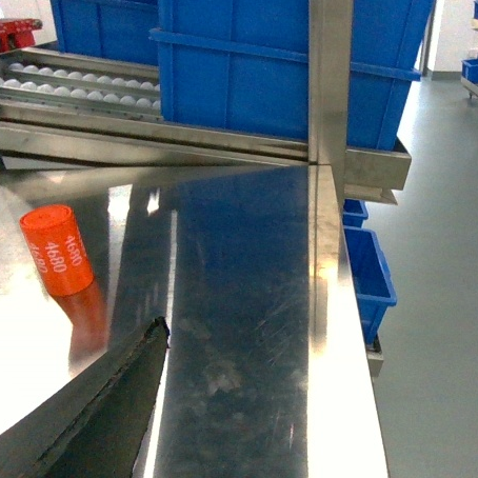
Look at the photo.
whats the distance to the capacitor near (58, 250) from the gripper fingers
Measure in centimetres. roughly 38.5 cm
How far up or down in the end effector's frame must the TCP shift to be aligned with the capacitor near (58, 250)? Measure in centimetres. down 14.4 cm
